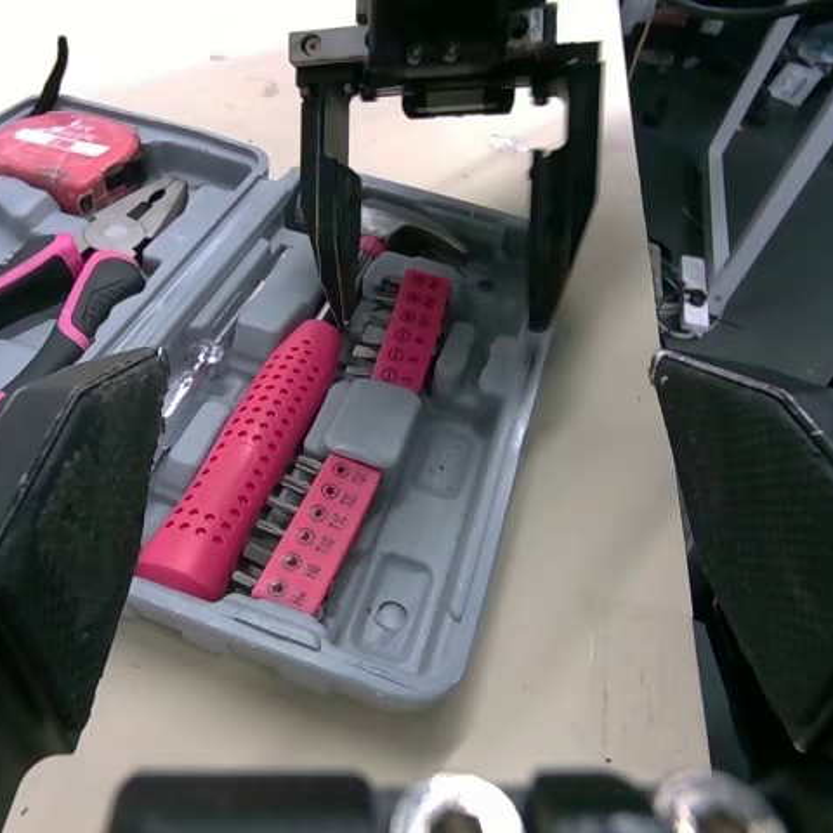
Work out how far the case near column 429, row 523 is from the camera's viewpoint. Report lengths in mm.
188
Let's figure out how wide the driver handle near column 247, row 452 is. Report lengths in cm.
2.1
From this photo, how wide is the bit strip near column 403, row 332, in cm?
1.7
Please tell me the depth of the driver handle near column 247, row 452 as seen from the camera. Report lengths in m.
0.185
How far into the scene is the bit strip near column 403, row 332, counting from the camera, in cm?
22.4
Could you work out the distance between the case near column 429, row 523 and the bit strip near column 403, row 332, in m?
0.068
